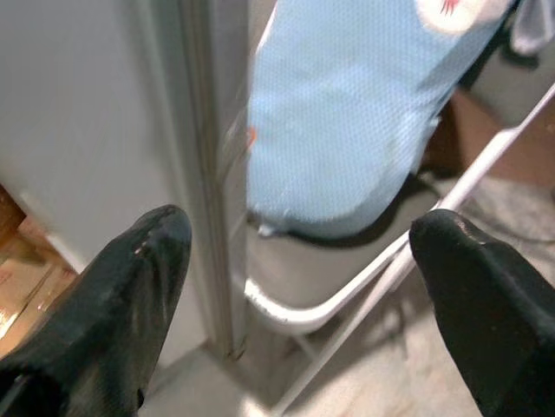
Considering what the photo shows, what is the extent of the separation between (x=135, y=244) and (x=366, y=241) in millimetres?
437

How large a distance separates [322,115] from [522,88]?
0.727 feet

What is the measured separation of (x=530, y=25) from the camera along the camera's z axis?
1.188 ft

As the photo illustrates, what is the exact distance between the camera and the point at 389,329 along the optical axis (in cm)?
81.5

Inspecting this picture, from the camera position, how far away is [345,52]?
409 millimetres

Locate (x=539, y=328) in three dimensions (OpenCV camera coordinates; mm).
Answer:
(44, 20, 59)

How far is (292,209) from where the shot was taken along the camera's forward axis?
0.437 meters

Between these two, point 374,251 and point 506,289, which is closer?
point 506,289

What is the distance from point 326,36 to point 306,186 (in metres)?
0.180

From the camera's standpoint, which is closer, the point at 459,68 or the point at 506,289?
the point at 506,289

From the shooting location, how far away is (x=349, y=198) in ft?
1.368

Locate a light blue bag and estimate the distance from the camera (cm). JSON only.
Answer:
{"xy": [364, 95], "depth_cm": 40.5}

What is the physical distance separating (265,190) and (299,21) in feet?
0.701

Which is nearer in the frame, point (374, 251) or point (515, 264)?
point (515, 264)

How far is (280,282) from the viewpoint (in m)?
0.438

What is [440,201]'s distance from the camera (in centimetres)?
49.6

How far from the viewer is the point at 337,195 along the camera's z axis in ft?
1.379

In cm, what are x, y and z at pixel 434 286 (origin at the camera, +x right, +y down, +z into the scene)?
(4.1, 2.1, 9.2)
